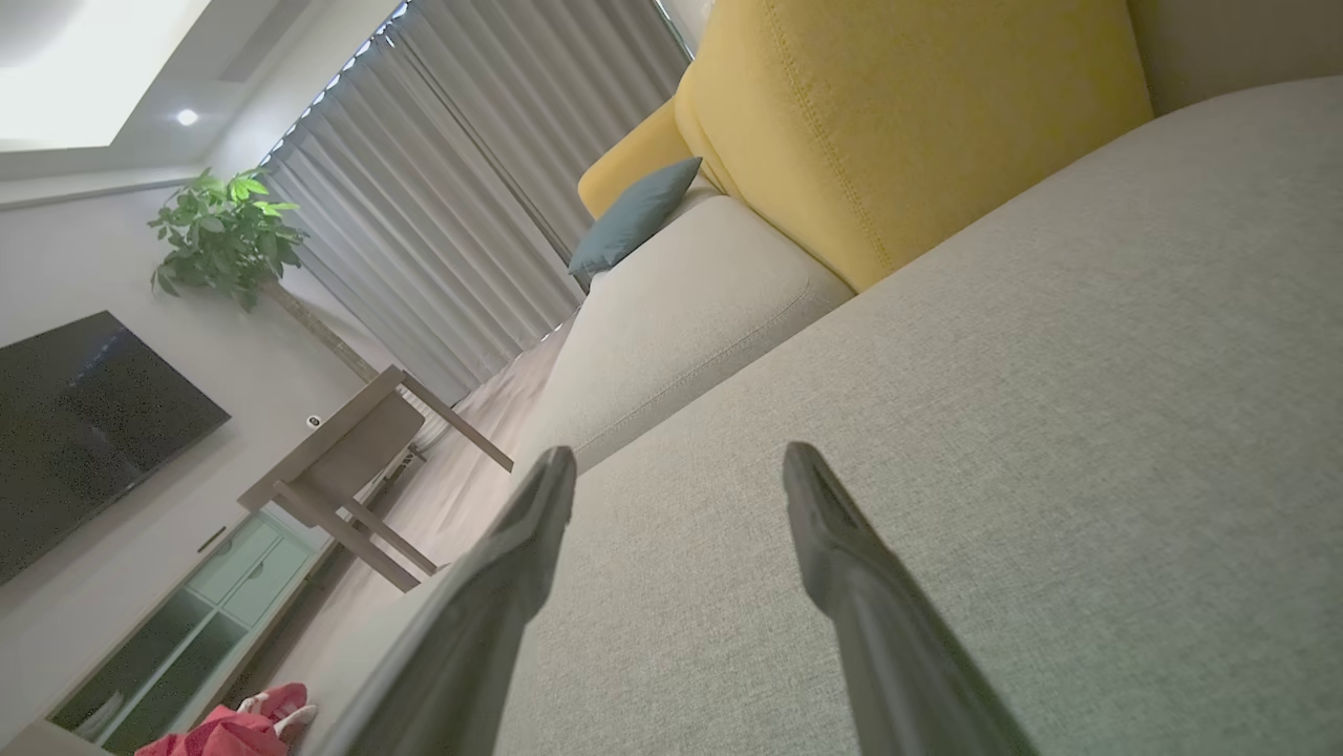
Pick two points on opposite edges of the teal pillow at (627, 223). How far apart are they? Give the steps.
Physical size ≈ 54.3 cm
Endpoints: (579, 272), (694, 157)
Size in the image = √((694 − 579)² + (272 − 157)²) = 163 px
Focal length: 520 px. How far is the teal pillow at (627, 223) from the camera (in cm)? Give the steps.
Depth = focal length × physical size / size in the image = 520 × 54.3 / 163 = 173.2 cm
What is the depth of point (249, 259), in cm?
292.7
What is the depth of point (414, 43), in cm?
314.3
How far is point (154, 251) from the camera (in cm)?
278.1
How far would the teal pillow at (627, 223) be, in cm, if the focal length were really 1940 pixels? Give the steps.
Depth = focal length × physical size / size in the image = 1940 × 54.3 / 163 = 646.3 cm
